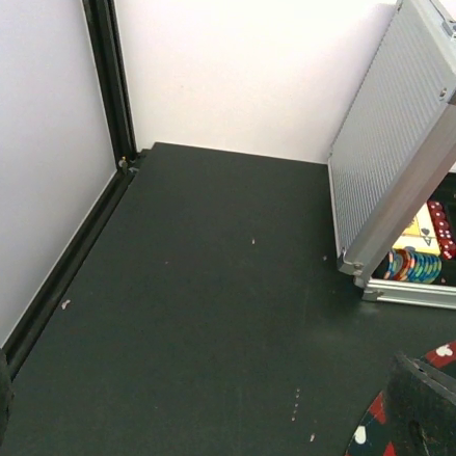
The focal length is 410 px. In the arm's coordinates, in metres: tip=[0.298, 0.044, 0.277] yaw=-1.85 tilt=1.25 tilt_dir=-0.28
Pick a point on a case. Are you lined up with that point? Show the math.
Case: at (428, 94)
Going straight down, the gripper lands: below the image
Offset right in the image ≈ 0.170 m
Offset up in the image ≈ 0.248 m
Image right, in the arm's axes = (cos(yaw), sin(yaw)) = (cos(-1.85), sin(-1.85)) = (-0.276, -0.961)
Image up, in the arm's axes = (-sin(yaw), cos(yaw)) = (0.961, -0.276)
Move = offset right · image right + offset up · image up = 0.170 · (-0.276, -0.961) + 0.248 · (0.961, -0.276) = (0.191, -0.232) m
Goal = tip + move = (0.298, 0.044) + (0.191, -0.232) = (0.489, -0.188) m
Distance to move = √(0.191² + (-0.232)²) = 0.301 m
Lined up (within 0.02 m)? 0.301 ≥ 0.02, so no
